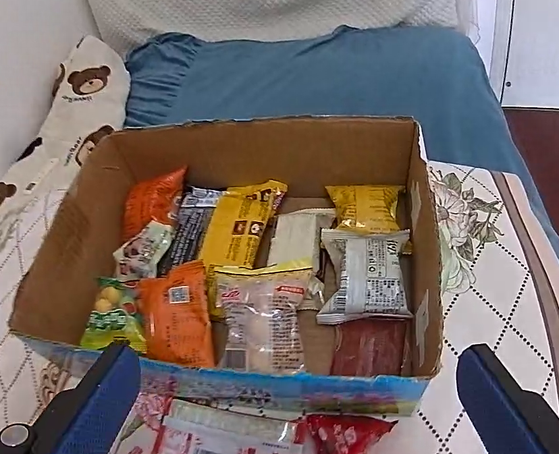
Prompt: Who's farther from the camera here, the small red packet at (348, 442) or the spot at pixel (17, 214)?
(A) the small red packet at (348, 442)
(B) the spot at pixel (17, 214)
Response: (B)

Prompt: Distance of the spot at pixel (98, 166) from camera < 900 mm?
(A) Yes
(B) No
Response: (A)

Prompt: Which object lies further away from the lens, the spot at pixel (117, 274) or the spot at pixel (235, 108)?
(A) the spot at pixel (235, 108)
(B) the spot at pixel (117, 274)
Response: (A)

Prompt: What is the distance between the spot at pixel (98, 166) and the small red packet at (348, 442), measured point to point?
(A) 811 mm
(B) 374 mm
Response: (B)

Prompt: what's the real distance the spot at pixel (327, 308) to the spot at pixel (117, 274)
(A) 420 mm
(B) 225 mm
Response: (B)

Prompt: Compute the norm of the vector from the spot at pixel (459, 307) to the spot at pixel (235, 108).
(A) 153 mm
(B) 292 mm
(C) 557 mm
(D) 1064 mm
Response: (D)

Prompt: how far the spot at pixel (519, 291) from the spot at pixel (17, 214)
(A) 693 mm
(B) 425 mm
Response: (A)

